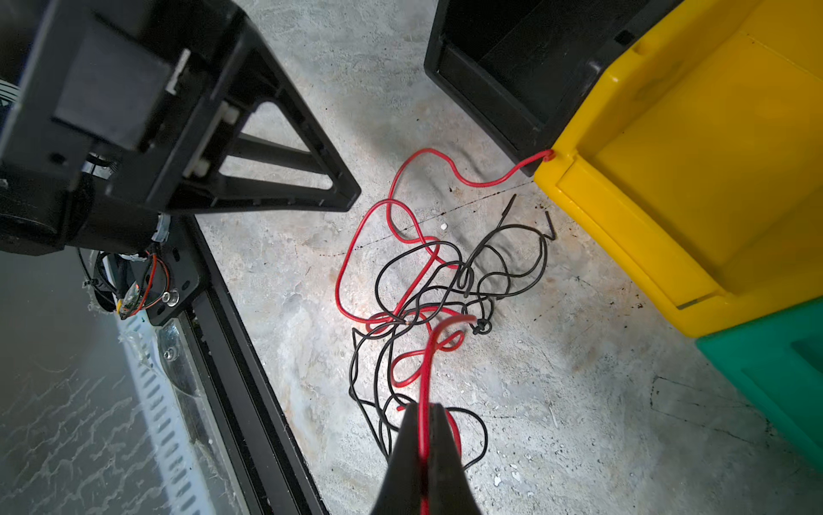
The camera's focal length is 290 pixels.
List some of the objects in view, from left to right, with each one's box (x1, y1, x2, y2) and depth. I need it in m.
1. black wire: [348, 196, 556, 470], 0.218 m
2. yellow plastic bin: [535, 0, 823, 337], 0.187 m

